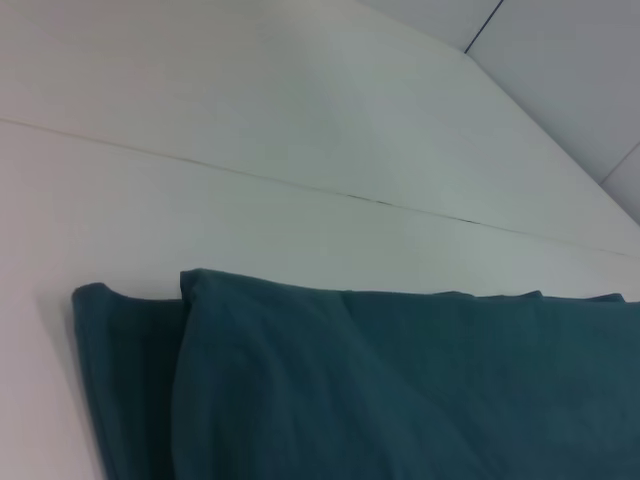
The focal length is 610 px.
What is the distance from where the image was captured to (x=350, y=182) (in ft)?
1.687

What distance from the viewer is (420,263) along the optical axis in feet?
1.545

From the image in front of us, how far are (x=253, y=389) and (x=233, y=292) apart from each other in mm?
45

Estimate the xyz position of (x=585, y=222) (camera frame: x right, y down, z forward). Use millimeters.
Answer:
(346, -28, 782)

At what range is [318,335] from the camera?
294 millimetres

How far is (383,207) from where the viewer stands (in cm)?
51.2

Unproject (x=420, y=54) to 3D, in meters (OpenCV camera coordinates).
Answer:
(0.179, -0.317, 1.023)

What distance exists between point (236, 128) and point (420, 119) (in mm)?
341

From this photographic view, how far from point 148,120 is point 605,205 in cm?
72.7

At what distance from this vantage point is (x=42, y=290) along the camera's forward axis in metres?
0.268

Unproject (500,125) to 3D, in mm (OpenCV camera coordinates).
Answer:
(287, -182, 939)

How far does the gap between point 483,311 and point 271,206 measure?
163mm

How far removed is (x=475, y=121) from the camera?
882 mm

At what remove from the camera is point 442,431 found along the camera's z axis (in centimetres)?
31.2

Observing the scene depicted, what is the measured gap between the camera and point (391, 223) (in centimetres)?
49.7

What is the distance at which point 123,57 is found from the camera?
1.544 ft

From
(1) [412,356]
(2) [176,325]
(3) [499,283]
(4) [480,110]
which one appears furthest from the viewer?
(4) [480,110]

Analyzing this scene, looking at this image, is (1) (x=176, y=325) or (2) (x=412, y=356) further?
(2) (x=412, y=356)

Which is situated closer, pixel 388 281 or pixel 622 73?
pixel 388 281

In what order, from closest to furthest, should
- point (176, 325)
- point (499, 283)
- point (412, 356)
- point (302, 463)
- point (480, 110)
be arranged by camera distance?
point (302, 463)
point (176, 325)
point (412, 356)
point (499, 283)
point (480, 110)

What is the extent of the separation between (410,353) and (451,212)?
266 mm

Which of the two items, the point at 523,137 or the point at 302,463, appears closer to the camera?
the point at 302,463

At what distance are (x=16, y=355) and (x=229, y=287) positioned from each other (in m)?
0.087
